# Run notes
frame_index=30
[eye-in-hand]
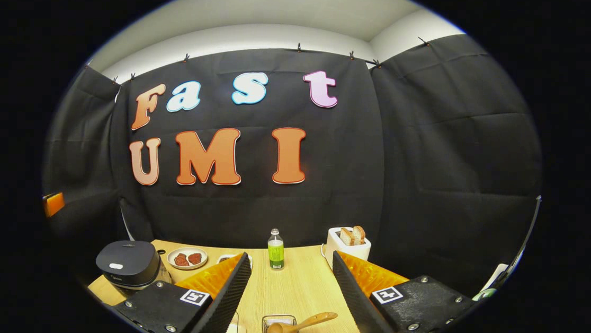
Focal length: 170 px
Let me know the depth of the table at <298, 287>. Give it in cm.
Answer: 43.8
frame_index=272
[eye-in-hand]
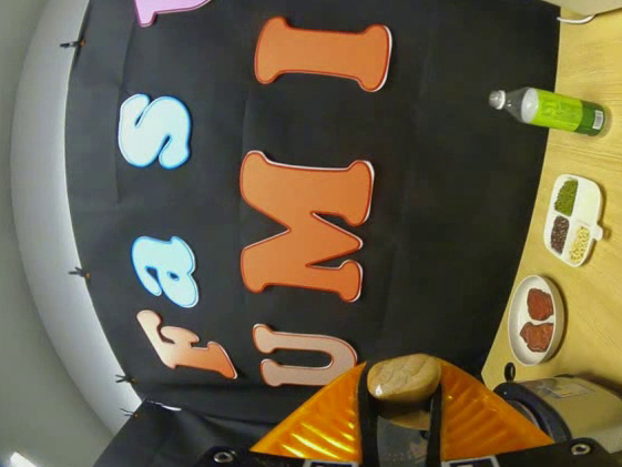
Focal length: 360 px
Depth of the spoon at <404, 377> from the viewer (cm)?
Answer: 11.1
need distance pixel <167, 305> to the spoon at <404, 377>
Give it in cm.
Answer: 103.7
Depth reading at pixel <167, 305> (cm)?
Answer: 101.1
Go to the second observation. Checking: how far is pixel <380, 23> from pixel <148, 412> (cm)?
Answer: 166.3
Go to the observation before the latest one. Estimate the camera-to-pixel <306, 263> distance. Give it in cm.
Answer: 60.2
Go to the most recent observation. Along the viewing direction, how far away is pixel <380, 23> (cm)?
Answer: 59.7
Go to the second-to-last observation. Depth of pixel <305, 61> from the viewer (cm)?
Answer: 84.2
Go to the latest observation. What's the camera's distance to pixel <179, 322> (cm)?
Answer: 103.4
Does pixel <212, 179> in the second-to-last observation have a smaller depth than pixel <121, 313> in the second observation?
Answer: Yes.
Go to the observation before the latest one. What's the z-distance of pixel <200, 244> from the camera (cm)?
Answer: 74.9
